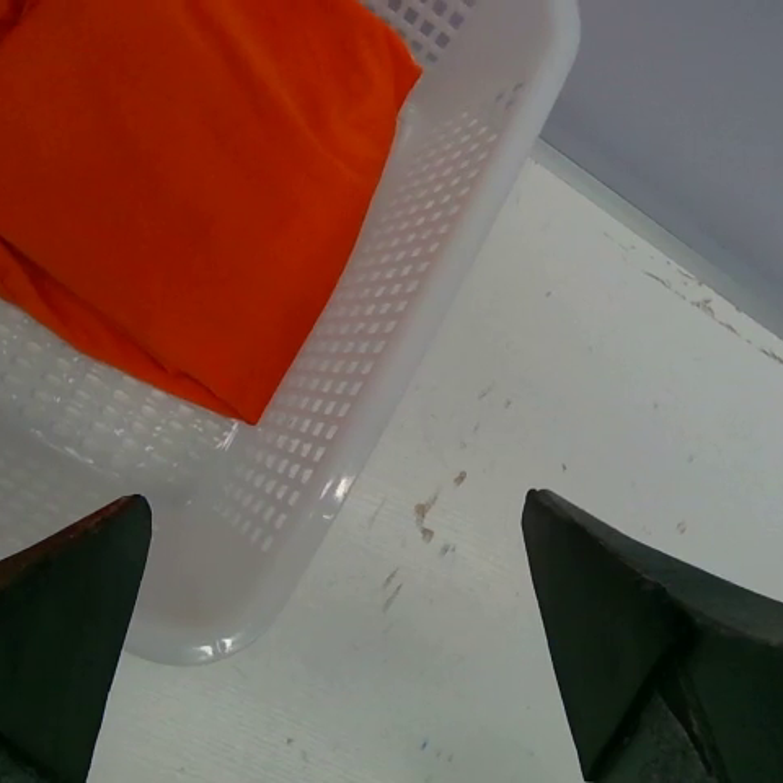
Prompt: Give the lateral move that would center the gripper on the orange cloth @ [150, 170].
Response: left 9.7 centimetres

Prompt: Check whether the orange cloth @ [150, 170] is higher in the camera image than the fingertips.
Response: yes

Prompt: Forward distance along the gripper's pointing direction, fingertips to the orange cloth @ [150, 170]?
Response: 20.4 centimetres

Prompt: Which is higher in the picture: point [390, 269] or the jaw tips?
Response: point [390, 269]

